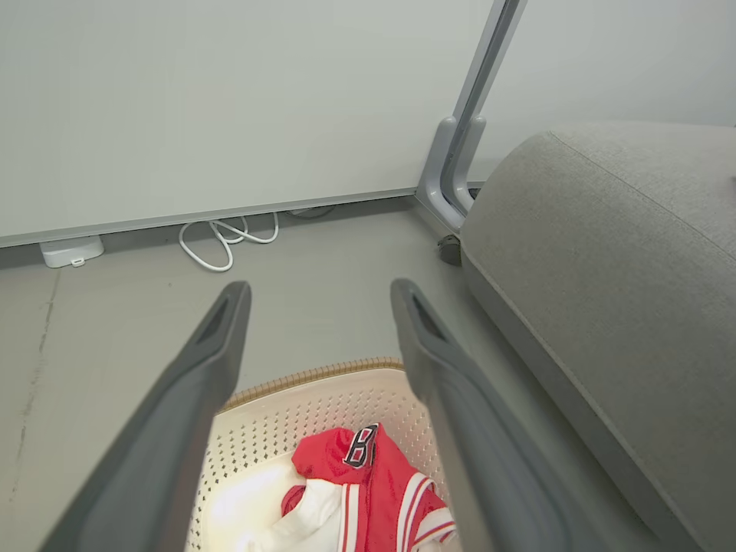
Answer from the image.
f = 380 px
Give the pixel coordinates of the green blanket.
Not visible
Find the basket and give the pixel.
272,445
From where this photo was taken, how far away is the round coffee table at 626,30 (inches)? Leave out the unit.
Round coffee table not found
